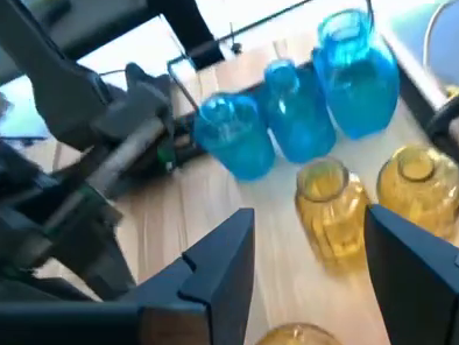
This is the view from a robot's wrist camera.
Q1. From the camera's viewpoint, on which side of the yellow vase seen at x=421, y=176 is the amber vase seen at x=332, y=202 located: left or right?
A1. left

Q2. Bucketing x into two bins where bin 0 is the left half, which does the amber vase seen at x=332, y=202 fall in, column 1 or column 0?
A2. column 1

